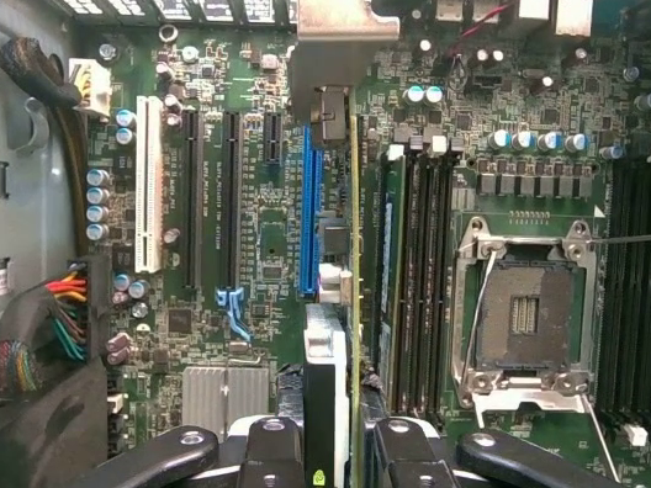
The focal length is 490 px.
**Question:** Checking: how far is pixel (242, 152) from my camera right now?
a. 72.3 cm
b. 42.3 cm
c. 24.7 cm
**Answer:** c.

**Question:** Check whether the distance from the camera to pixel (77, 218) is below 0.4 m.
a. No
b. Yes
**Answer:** b.

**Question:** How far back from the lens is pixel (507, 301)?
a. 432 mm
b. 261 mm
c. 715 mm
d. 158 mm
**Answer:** b.

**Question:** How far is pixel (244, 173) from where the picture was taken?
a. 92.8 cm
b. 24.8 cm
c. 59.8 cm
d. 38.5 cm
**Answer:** b.

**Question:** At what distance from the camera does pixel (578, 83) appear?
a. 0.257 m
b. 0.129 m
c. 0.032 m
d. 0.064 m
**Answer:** a.

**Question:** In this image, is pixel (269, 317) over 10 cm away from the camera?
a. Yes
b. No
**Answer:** a.

